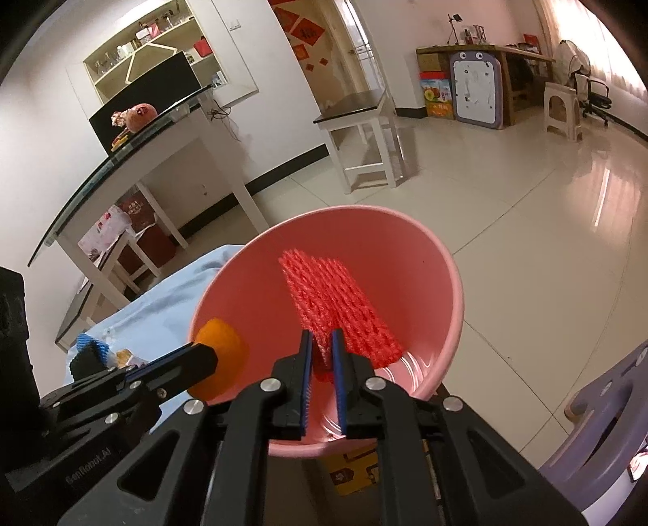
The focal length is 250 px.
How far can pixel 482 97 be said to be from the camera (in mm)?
1318

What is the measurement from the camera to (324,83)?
8.143ft

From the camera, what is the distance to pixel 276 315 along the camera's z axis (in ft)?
0.904

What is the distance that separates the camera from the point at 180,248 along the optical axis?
67.27 inches

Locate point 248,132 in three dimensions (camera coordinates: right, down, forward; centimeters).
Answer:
(-54.3, -104.7, 157.9)

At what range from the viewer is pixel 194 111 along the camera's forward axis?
1.612 ft

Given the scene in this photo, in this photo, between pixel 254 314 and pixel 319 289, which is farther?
pixel 254 314

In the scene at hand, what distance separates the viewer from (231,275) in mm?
243

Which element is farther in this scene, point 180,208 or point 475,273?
point 180,208

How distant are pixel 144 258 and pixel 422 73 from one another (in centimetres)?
287.1

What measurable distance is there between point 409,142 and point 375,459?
193.8 cm

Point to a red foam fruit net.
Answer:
(336, 308)

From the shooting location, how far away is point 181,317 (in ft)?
0.875

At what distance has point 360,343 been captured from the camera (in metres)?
0.131

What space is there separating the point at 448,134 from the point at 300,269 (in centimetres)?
201.4

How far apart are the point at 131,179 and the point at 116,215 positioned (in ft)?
3.536

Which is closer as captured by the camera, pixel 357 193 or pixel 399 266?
pixel 399 266

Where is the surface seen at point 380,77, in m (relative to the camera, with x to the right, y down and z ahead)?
(0.644, -2.194, 2.085)
